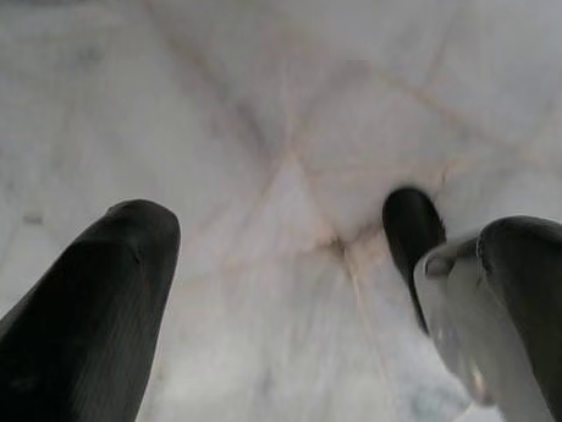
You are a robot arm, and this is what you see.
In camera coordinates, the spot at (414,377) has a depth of 0.648 meters.
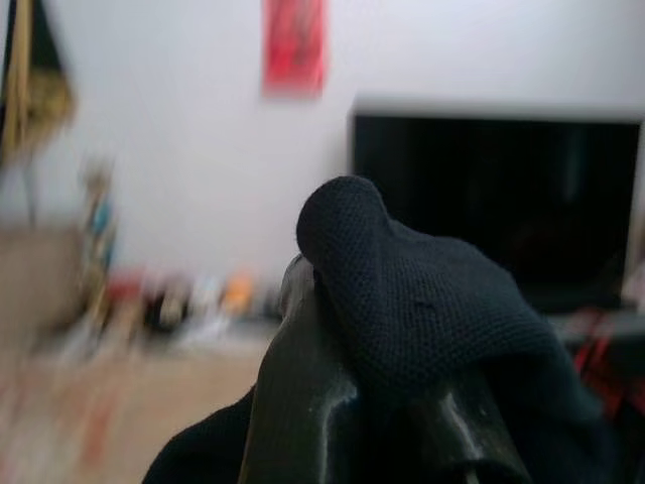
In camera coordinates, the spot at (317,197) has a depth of 0.075 meters.
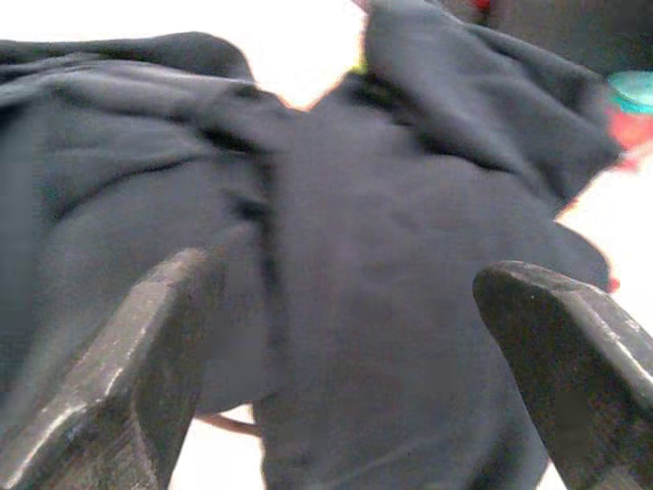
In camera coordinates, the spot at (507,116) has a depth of 0.218 meters.
